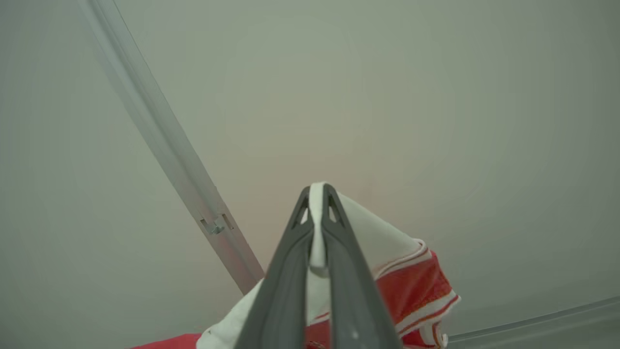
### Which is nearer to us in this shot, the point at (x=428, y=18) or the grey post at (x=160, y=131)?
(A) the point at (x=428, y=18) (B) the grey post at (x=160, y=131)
(A)

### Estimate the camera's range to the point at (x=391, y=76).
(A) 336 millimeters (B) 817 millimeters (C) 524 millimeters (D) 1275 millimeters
(A)

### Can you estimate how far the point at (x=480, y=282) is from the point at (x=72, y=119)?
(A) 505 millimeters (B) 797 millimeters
(B)

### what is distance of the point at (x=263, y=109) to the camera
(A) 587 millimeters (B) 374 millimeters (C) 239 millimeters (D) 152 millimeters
(B)

